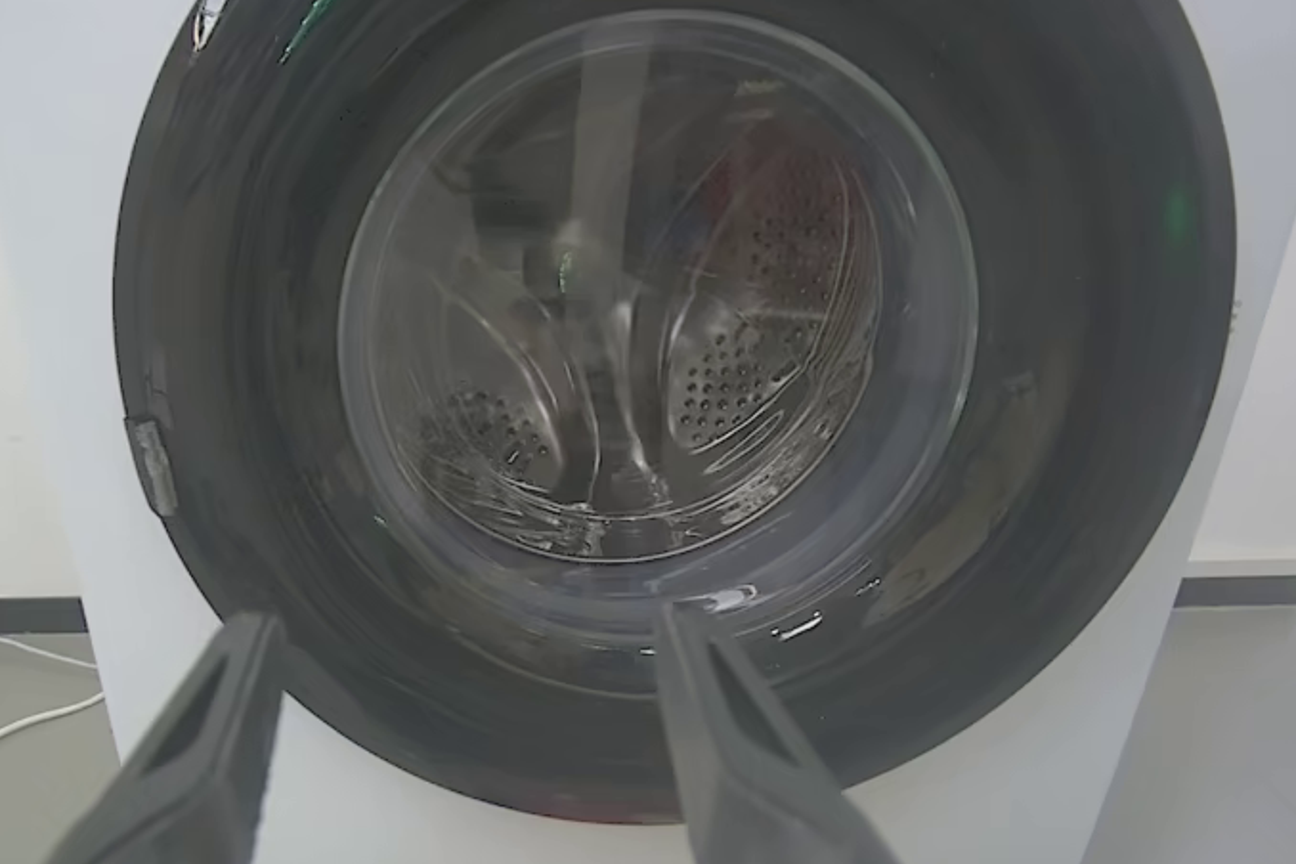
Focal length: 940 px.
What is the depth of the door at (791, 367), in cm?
41.6
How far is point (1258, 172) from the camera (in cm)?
41.4
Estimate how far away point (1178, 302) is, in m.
0.389
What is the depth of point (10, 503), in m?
1.123
